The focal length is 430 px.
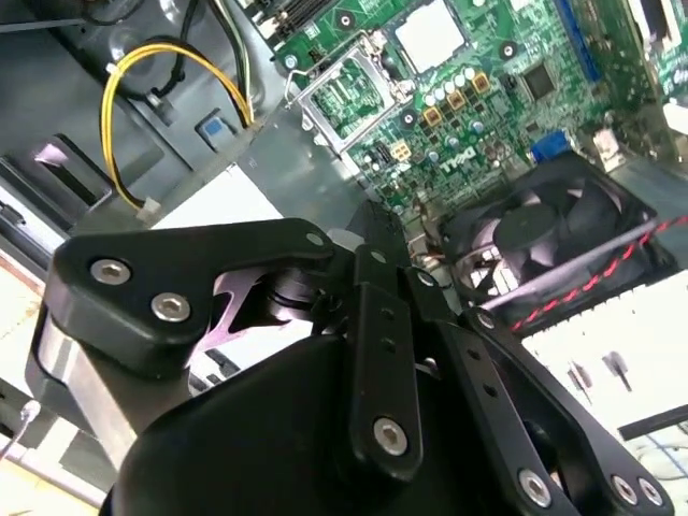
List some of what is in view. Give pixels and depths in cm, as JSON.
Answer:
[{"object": "pale square cpu", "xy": [430, 32], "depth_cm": 26.3}, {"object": "black fan", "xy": [538, 232], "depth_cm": 21.8}]

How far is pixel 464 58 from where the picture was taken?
0.899ft

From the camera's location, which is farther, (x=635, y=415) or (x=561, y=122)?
(x=635, y=415)

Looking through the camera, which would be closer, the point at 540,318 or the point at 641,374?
the point at 540,318

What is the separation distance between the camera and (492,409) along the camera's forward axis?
0.08 m

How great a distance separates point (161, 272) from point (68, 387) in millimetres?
28

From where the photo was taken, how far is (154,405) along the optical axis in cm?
6.8

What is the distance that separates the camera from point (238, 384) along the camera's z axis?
7.0cm

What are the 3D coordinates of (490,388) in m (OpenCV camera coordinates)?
(0.029, 0.027, 0.084)

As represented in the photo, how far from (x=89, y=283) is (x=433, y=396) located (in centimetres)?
6.8

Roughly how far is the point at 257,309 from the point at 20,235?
5.26 inches

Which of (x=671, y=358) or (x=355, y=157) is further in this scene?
(x=671, y=358)

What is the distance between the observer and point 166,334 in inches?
2.70

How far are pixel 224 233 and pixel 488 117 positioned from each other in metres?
0.25

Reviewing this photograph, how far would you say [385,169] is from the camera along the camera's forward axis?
1.038 feet

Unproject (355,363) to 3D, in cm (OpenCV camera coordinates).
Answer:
(0.2, 1.9, 7.5)

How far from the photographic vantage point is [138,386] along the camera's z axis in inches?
2.75

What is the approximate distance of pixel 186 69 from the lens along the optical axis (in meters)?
0.29
